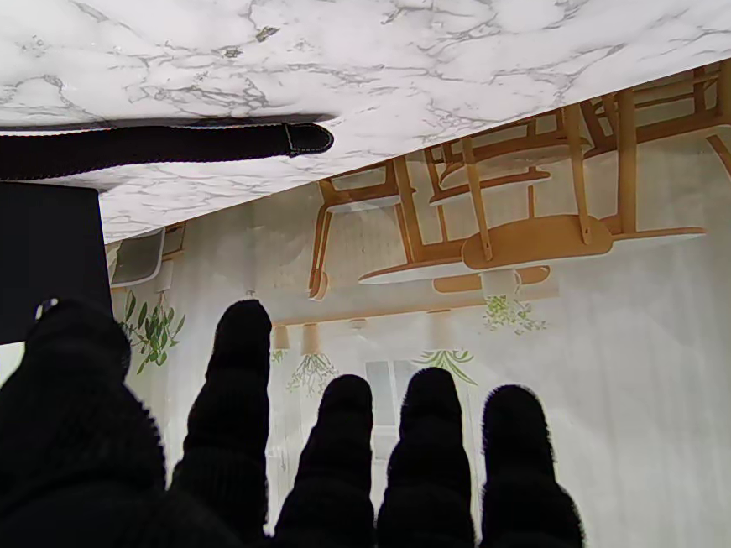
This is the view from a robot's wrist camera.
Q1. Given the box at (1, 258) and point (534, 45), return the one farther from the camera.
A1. the box at (1, 258)

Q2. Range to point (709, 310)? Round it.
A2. ~57 cm

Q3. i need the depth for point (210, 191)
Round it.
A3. ~53 cm

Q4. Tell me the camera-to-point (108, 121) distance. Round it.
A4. ~30 cm

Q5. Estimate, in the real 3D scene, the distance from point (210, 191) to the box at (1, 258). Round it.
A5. ~22 cm

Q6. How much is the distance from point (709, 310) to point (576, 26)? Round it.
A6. ~43 cm

